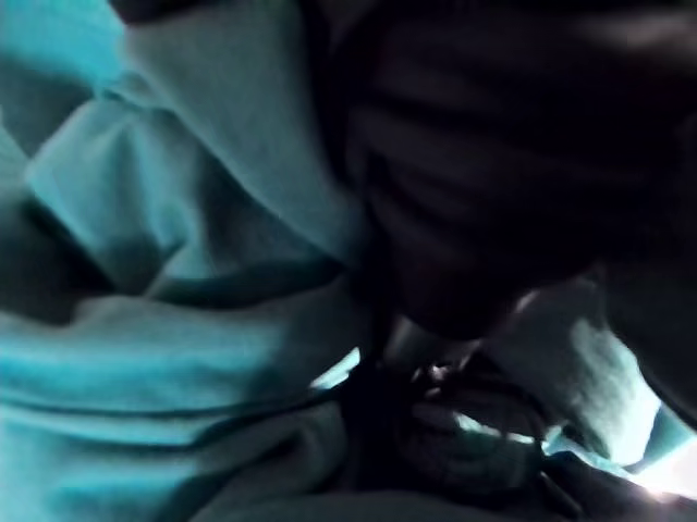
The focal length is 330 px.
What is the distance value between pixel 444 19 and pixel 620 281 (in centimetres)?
5.0

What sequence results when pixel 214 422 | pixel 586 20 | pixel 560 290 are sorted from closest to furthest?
pixel 586 20 → pixel 214 422 → pixel 560 290

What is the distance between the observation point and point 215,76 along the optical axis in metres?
0.06

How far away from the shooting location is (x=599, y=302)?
74 millimetres

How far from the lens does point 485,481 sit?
0.08 m

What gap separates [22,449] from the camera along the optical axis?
0.06 m

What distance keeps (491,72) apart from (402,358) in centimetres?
5.7

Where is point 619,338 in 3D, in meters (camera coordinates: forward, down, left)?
(0.062, 0.013, -0.049)

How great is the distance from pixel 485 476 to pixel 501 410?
1.5 centimetres

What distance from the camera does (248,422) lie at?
6.4cm

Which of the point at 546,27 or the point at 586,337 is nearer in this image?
the point at 546,27

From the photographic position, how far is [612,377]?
0.276ft

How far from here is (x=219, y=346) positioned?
5.7 centimetres

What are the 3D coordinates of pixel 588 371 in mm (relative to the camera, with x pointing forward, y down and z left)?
(83, 25, -59)

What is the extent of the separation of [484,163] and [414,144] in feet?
0.04

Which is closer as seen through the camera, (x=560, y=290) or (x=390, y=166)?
(x=390, y=166)

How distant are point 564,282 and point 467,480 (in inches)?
1.98

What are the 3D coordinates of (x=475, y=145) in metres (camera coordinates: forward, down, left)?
(0.050, -0.019, -0.018)

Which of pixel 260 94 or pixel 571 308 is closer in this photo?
pixel 260 94

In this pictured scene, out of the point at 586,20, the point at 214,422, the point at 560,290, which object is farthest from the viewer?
the point at 560,290

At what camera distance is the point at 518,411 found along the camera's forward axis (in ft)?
0.26

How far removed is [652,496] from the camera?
74 millimetres

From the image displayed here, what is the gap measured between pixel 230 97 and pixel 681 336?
0.335ft
